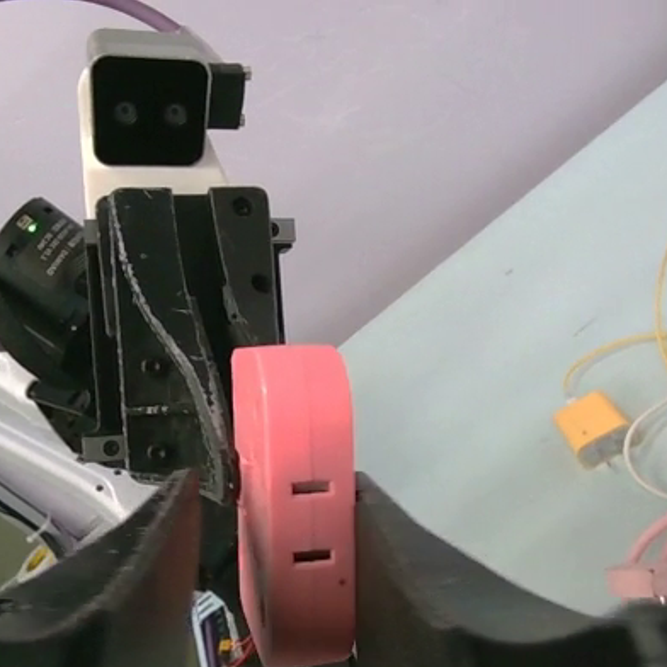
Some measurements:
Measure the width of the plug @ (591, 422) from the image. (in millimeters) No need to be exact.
About 41 mm.
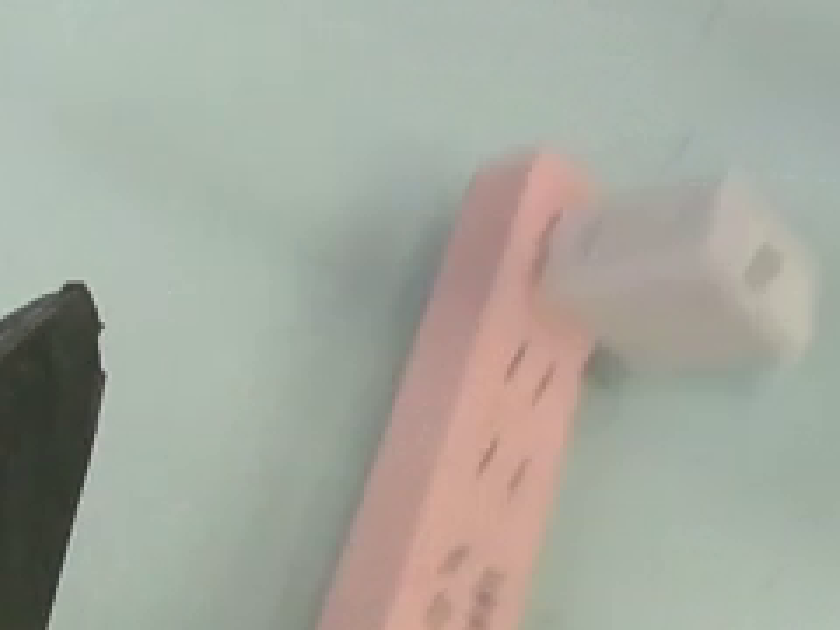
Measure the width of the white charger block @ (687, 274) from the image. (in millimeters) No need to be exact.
About 76 mm.
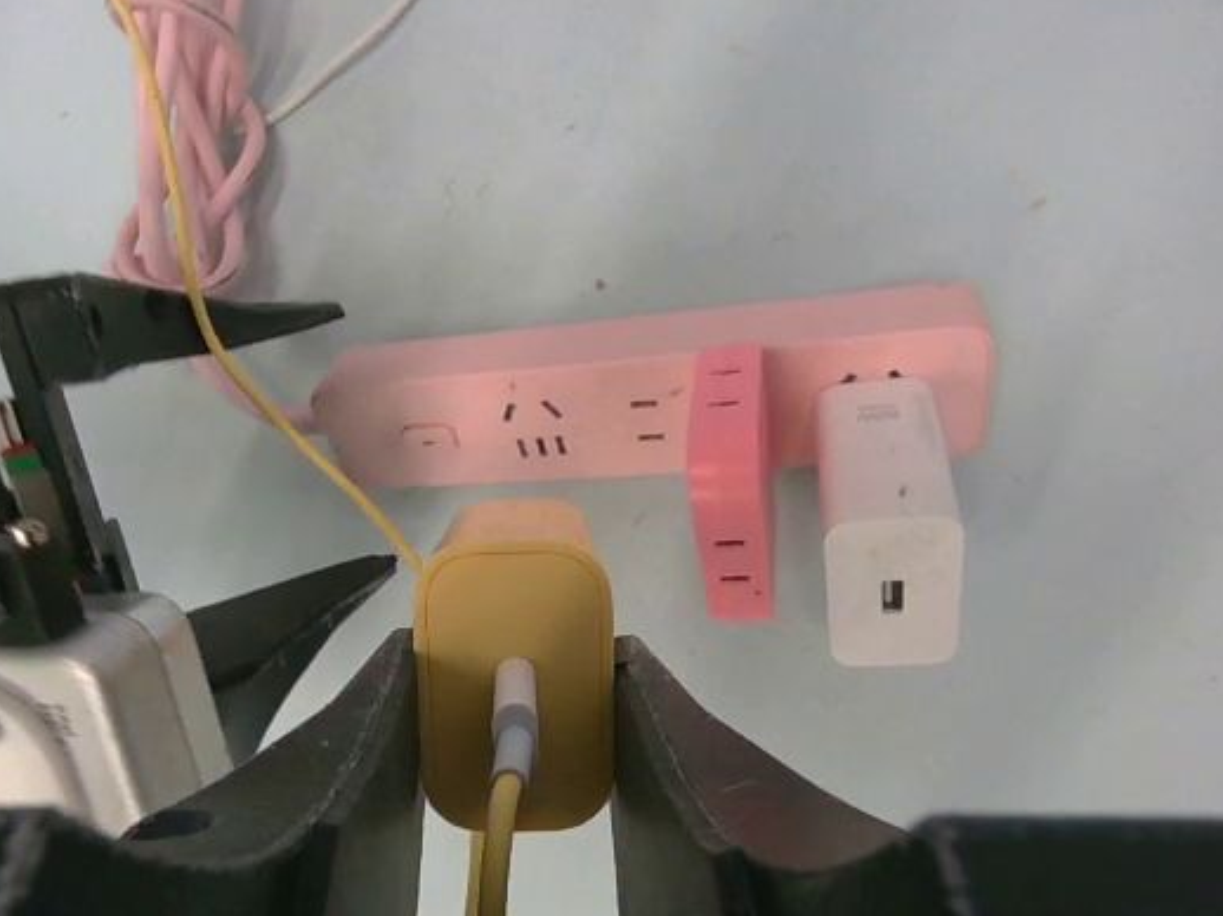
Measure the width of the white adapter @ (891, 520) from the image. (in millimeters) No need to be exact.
About 30 mm.
